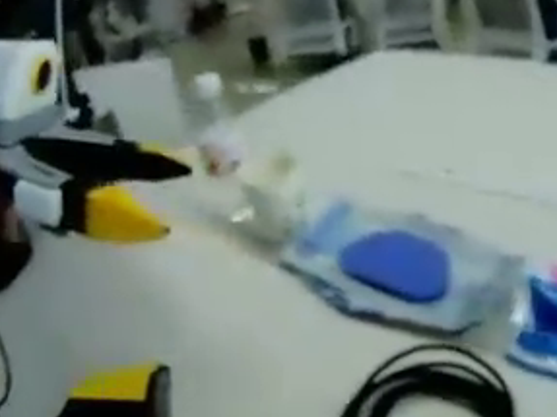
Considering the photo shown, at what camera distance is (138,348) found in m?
0.371

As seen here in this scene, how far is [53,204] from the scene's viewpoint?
223mm

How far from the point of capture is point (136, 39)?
16.953 feet

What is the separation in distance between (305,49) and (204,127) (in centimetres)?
283.6

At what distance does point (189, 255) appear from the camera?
48.0 cm

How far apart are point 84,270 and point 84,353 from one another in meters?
0.157

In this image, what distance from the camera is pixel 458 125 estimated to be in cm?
59.5

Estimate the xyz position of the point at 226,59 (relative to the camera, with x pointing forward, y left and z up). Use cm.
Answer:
(504.6, 75.2, 187.8)

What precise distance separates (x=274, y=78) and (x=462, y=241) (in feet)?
12.903

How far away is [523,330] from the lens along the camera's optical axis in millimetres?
254

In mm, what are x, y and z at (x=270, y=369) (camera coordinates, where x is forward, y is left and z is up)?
(316, 12, -129)

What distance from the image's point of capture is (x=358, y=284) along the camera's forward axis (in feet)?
1.183

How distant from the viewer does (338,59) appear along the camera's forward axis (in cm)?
302.5

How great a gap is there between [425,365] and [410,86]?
0.674 meters

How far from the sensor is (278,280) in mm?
403

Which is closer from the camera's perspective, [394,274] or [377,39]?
[394,274]

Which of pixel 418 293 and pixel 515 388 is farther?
pixel 418 293

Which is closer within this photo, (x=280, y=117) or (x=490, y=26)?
(x=280, y=117)

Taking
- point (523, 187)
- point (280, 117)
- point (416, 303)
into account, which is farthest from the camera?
point (280, 117)

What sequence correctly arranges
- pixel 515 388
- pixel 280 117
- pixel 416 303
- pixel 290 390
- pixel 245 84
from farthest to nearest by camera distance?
pixel 245 84 > pixel 280 117 > pixel 416 303 > pixel 290 390 > pixel 515 388

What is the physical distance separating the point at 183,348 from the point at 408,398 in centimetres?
20.4

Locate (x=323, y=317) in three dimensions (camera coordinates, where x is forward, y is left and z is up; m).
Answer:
(0.346, -0.036, -0.094)

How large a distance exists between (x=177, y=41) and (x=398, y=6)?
357.0 cm
